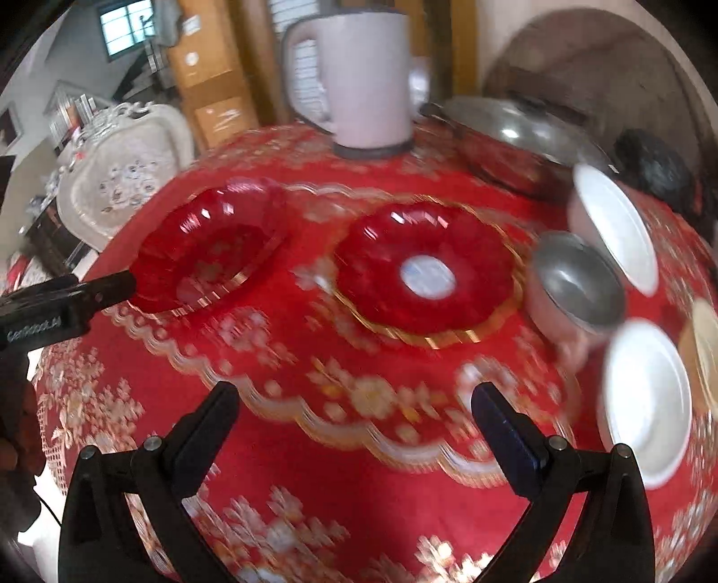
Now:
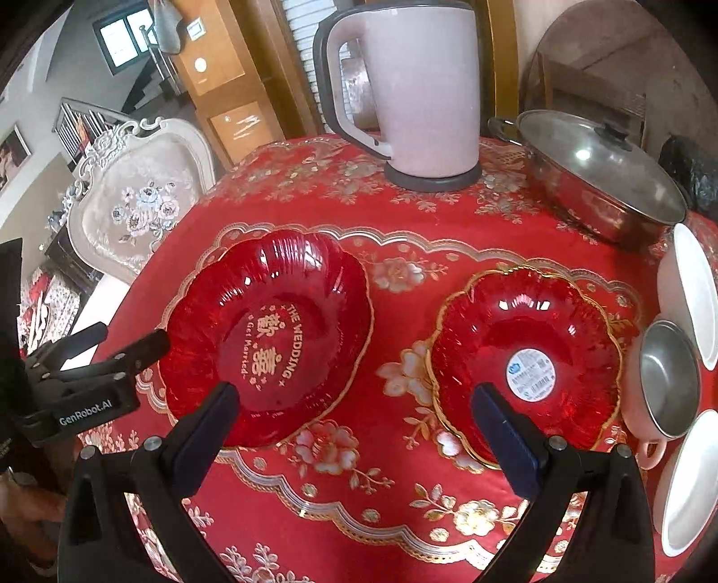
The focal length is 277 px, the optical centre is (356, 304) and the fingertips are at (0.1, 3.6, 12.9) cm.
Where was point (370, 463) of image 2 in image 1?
[277, 339]
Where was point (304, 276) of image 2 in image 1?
[250, 213]
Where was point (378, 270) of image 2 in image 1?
[308, 209]
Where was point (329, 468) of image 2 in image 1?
[243, 346]
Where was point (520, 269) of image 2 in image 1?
[421, 199]
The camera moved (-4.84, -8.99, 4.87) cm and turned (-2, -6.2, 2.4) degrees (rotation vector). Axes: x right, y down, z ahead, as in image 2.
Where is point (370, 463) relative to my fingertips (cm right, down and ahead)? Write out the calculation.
Same point in image 1: (277, 339)
Lens distortion: too large to triangulate
Depth by eye ≈ 17.5 cm
Right of the camera ≈ 1.0 cm
Down from the camera ≈ 11.4 cm
From the fingertips = (right, down, depth) - fingertips = (1.0, 11.4, 17.5) - (0.1, 3.6, 12.9) = (0.9, 7.8, 4.6) cm
Between the fingers? no
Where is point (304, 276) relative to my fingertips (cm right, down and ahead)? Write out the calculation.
Same point in image 1: (250, 213)
Lens distortion: too large to triangulate
Depth by eye ≈ 26.7 cm
Right of the camera = (x - centre x) * depth / focal length = (304 - 356) * 26.7 / 277 = -5.0 cm
Down from the camera = (y - centre y) * depth / focal length = (276 - 304) * 26.7 / 277 = -2.7 cm
From the fingertips = (right, down, depth) - fingertips = (-5.0, -2.7, 26.7) - (0.1, 3.6, 12.9) = (-5.1, -6.3, 13.8) cm
Between the fingers? no
